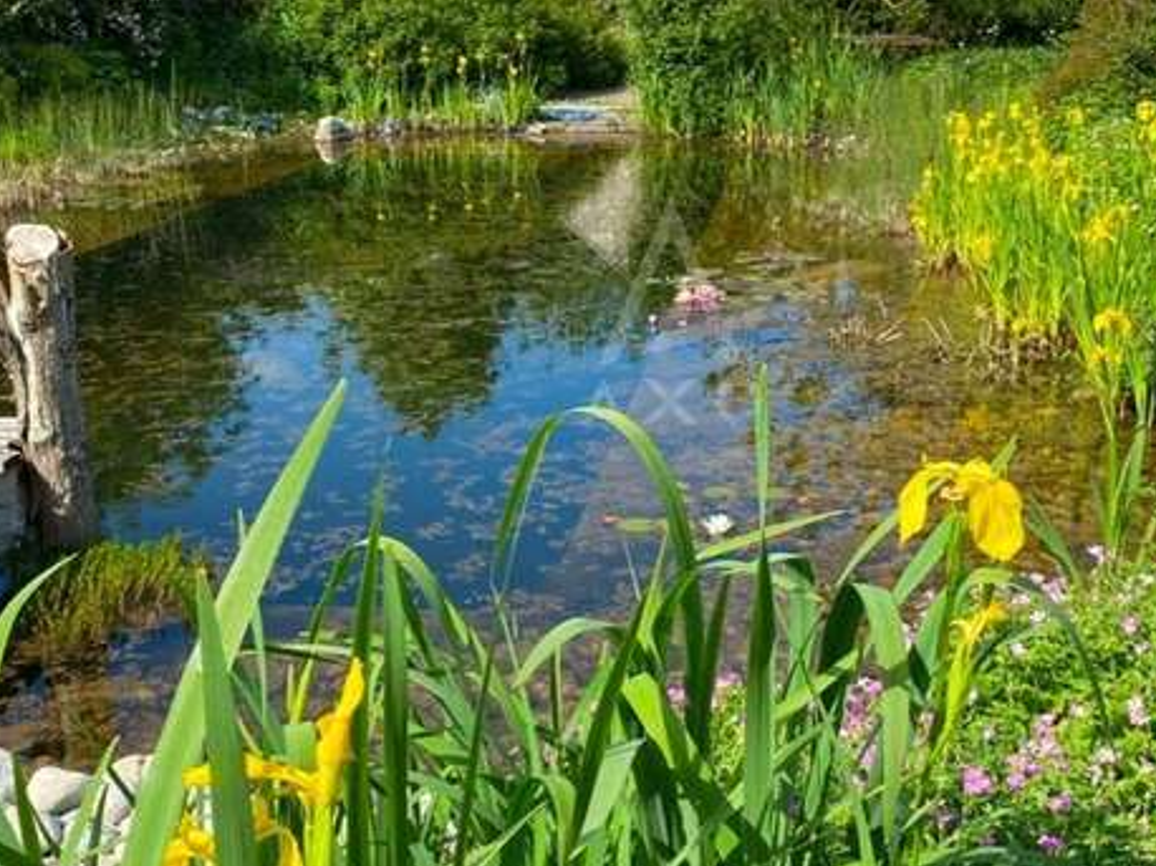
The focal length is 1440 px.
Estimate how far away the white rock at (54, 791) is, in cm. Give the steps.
Edge pixels: (26, 786), (88, 786)
True size ≈ 14.5 cm
Size in the image = 88 − 26 = 62 px
Distance from the camera = focal length × true size / size in the image = 1440 × 14.5 / 62 = 336.8 cm
